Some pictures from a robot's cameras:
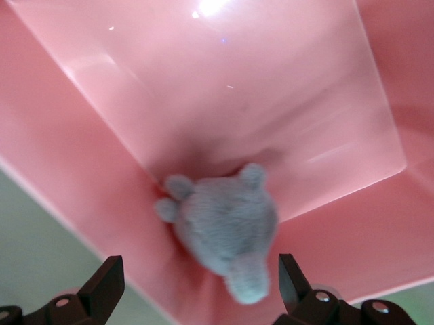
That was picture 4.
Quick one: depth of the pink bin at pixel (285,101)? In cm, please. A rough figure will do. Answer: 22 cm.
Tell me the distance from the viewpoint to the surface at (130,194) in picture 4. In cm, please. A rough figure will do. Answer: 23 cm.
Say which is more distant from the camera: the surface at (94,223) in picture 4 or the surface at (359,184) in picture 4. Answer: The surface at (359,184) in picture 4.
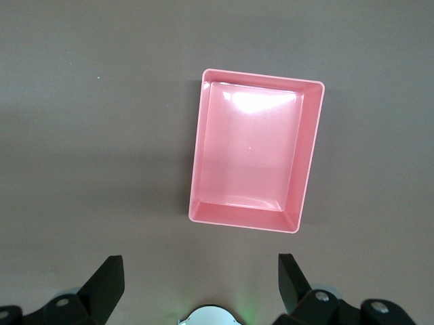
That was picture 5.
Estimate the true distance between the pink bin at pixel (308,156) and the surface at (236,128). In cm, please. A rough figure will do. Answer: 18 cm.
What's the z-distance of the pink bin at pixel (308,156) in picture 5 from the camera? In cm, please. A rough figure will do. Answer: 55 cm.
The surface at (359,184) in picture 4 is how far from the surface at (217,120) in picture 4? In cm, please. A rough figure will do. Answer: 15 cm.
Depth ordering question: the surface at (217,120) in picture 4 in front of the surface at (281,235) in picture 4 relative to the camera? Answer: Yes.
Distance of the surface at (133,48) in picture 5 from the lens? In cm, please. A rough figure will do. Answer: 60 cm.
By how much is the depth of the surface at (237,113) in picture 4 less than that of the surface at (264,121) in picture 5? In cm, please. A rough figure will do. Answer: 40 cm.
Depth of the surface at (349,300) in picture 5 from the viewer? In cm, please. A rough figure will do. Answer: 70 cm.
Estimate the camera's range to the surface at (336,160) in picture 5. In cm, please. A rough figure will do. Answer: 64 cm.
